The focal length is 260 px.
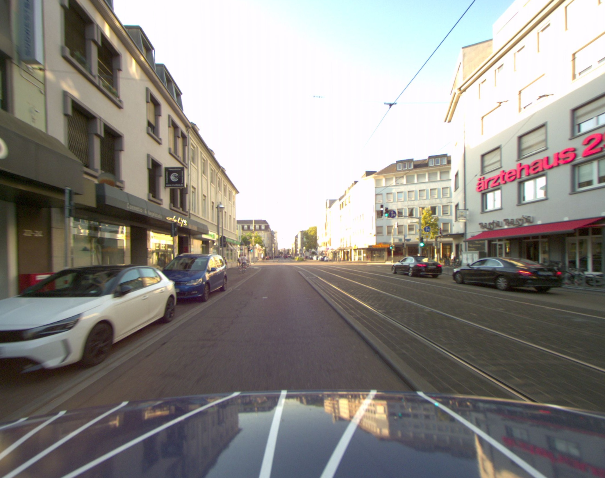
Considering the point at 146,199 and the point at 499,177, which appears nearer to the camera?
the point at 146,199

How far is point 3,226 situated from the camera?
6.15 meters

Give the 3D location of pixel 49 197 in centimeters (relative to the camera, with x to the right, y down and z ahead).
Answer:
(-591, -97, 583)

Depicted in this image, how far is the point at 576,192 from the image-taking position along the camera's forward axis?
16195mm

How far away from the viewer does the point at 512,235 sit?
60.7ft

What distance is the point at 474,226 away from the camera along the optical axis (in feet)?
78.1

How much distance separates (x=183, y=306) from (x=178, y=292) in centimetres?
94

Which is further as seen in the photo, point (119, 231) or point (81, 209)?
point (119, 231)

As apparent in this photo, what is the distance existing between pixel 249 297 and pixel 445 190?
4732 cm

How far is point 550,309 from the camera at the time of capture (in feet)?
25.1

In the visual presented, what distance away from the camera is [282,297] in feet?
34.1

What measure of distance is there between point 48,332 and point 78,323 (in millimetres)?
336

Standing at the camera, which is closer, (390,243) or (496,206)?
(496,206)

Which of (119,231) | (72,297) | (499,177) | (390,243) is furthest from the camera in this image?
(390,243)

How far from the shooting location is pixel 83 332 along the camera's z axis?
3.38m

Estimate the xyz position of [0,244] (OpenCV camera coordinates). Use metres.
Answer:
(-7.59, 0.12, 6.11)

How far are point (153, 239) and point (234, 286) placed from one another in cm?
537

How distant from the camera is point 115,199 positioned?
8.25 metres

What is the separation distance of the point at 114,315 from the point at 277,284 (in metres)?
11.3

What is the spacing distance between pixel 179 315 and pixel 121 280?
3.13 m

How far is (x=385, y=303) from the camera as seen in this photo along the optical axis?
8686 mm

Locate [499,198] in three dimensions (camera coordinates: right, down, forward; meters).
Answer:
(14.89, -3.01, 21.61)

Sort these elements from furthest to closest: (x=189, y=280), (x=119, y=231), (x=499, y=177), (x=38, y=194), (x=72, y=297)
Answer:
1. (x=499, y=177)
2. (x=119, y=231)
3. (x=189, y=280)
4. (x=38, y=194)
5. (x=72, y=297)
